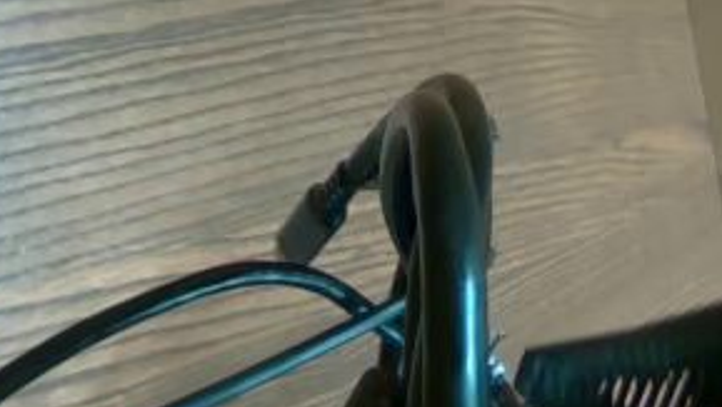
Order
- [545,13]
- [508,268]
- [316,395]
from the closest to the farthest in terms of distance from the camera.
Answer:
[316,395], [508,268], [545,13]

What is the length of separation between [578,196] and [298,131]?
12.10 inches

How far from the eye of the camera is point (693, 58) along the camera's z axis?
88.7 cm

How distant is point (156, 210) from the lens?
0.37 metres

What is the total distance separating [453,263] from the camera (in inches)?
3.41

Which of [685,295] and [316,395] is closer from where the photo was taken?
[316,395]

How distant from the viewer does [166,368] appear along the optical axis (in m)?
0.36

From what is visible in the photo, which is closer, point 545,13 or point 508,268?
point 508,268

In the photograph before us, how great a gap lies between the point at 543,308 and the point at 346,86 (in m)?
0.24

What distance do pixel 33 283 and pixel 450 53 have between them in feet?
1.02

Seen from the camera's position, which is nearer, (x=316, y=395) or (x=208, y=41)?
(x=208, y=41)

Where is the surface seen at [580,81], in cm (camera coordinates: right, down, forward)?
(18.8, -10.4, 67.4)

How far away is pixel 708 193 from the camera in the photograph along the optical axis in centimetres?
88.1

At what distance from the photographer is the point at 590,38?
69.9 cm

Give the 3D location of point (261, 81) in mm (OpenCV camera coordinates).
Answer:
(-49, -62, 415)

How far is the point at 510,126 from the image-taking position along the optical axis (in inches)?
23.01

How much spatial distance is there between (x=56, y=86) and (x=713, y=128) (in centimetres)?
77.9

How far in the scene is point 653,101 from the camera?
786mm

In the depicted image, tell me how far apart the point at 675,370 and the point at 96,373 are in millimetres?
225

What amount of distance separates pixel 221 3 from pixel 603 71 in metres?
0.42

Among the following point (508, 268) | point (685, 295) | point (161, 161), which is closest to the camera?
point (161, 161)

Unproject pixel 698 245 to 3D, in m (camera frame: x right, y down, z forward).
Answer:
(0.358, 0.046, 0.837)

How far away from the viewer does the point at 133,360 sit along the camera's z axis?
0.35m
